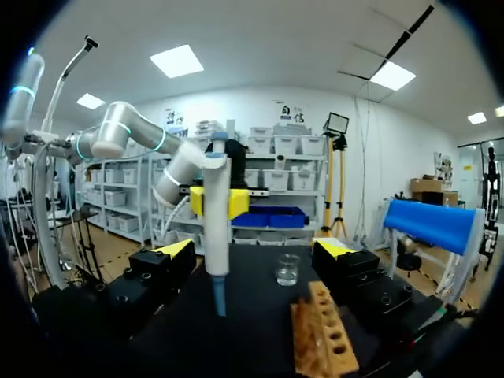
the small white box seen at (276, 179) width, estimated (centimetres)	26
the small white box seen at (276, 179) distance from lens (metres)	1.80
